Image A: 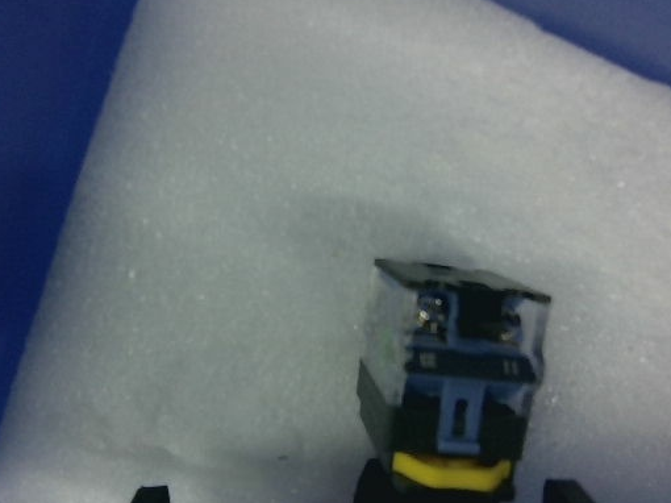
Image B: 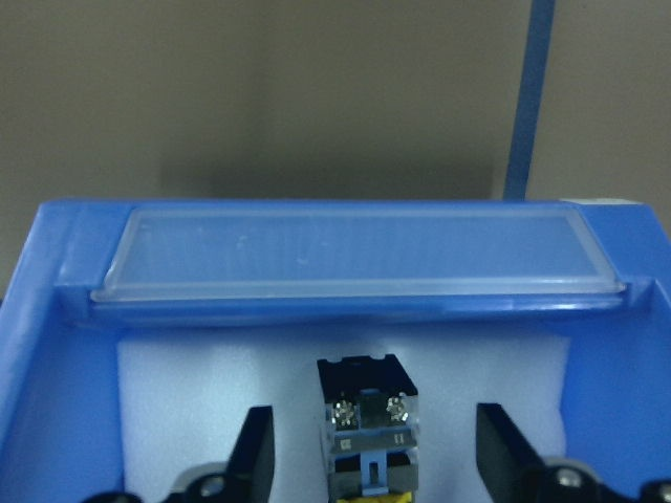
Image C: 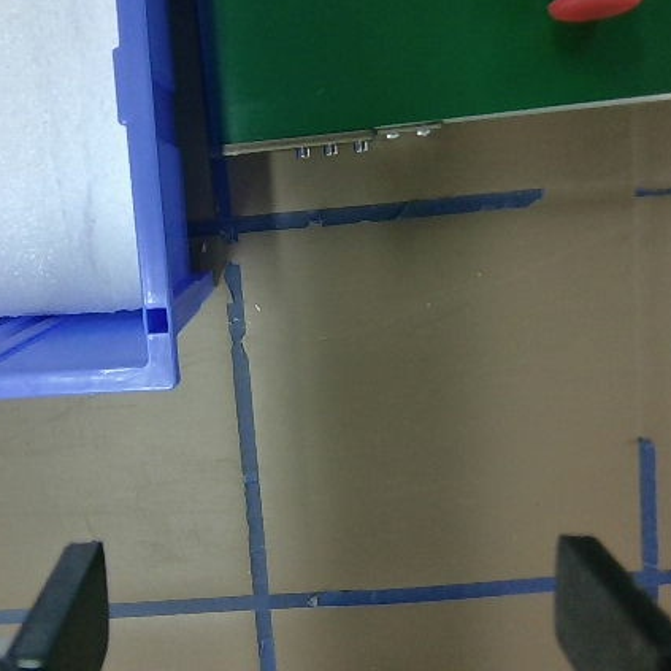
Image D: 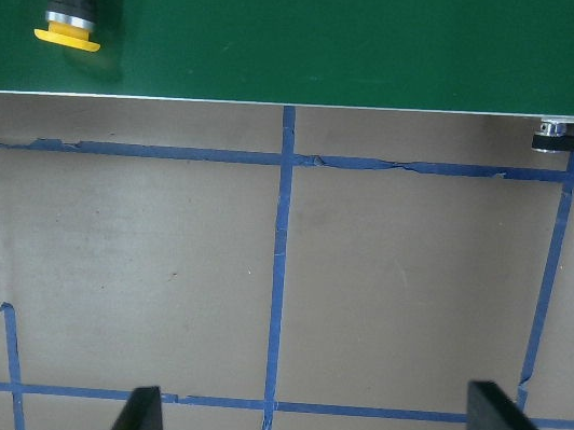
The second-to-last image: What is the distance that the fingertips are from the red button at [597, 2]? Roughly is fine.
11 inches
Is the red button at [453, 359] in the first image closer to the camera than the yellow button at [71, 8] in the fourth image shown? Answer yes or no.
yes
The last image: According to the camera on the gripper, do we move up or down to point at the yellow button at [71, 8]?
up
